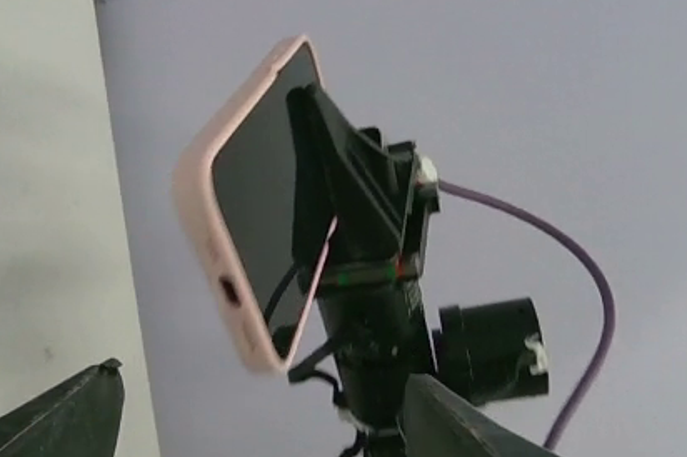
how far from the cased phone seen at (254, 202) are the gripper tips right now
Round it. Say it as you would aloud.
Seven centimetres
